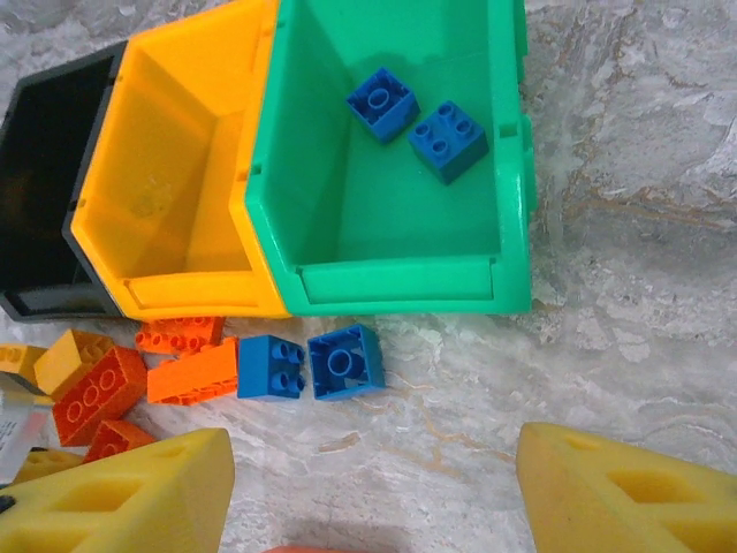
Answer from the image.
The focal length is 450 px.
Q: If the image's left-right axis were reversed, which side of the blue brick at 449,141 would the orange brick at 192,379 be on: left or right?
A: right
Q: If I flick the orange brick at 192,379 sideways toward whichever left-or-right border of the image is closest, does it go left or right?
A: left
Q: Holding the gripper still, which way must the orange-red studded plastic brick at 111,388 be shifted, left or right as the camera sees it, to end up at the gripper?
A: right
Q: From the camera's spot, on which side of the blue brick at 449,141 should I tell someone to look for the orange-red studded plastic brick at 111,388, right or left?
A: left
